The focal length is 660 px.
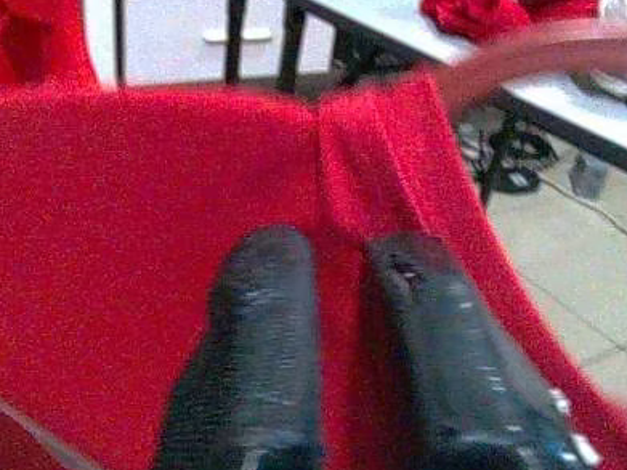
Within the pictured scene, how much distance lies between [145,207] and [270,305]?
47 millimetres

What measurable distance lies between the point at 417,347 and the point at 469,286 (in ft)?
0.052

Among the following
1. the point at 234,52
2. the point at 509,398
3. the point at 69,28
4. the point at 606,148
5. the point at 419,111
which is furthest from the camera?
the point at 234,52

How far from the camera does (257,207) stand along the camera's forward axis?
105 millimetres

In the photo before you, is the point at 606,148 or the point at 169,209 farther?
the point at 606,148

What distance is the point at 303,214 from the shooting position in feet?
0.336

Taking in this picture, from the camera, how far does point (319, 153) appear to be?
9.9cm

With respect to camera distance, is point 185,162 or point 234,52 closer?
point 185,162

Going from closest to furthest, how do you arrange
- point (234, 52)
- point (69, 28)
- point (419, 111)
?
1. point (419, 111)
2. point (69, 28)
3. point (234, 52)

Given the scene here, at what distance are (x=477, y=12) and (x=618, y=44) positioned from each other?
71.4 centimetres

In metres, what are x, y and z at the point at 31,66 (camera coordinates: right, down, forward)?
(-0.346, -0.206, 0.772)

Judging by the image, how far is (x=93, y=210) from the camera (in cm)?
11.4

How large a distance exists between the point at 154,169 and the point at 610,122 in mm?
564

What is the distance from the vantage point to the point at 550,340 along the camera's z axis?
95 mm

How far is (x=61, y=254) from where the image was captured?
12.0cm

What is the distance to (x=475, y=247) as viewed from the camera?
0.095 meters

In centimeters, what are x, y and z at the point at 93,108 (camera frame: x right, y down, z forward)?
(-3.7, -2.2, 10.8)

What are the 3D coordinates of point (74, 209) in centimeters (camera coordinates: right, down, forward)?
(-4.3, -0.5, 11.5)

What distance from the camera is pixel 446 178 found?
9.4 cm

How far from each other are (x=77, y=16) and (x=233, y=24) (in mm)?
233

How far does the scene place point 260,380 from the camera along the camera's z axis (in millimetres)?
62

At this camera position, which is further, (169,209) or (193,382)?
(169,209)
